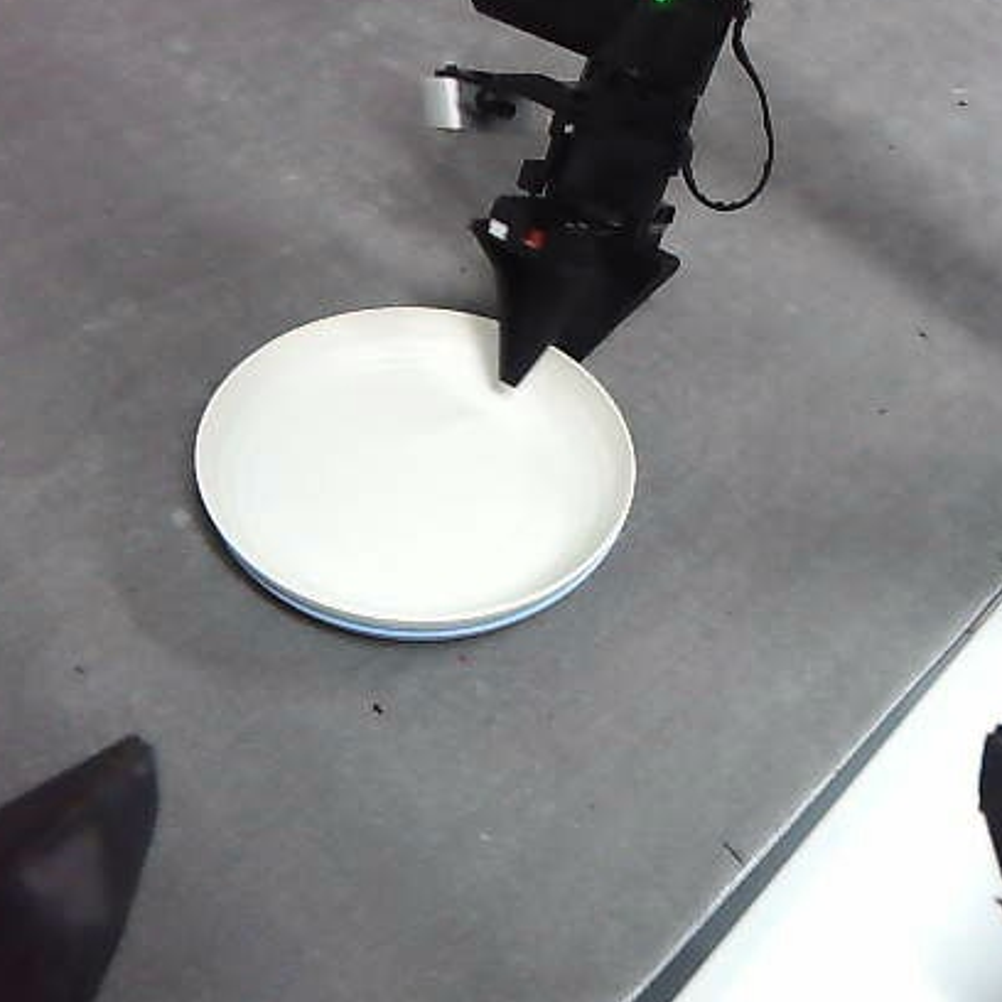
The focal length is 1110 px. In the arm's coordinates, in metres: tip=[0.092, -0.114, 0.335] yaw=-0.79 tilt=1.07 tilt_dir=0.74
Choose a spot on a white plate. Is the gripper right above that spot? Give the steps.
White plate: pixel (396, 470)
Where the gripper would land: below the picture
Error right in the picture ≈ -0.064 m
Error up in the picture ≈ 0.308 m
Picture right, in the arm's axes = (cos(yaw), sin(yaw)) = (cos(-0.79), sin(-0.79)) = (0.704, -0.710)
Picture up, in the arm's axes = (-sin(yaw), cos(yaw)) = (0.710, 0.704)
Move = error right × picture right + error up × picture up = -0.064 × (0.704, -0.710) + 0.308 × (0.710, 0.704) = (0.174, 0.262) m
Target = tip + move = (0.092, -0.114) + (0.174, 0.262) = (0.266, 0.148) m
Length of the move = √(0.174² + 0.262²) = 0.315 m
Lined up (within 0.02 m)? 0.315 ≥ 0.02, so no
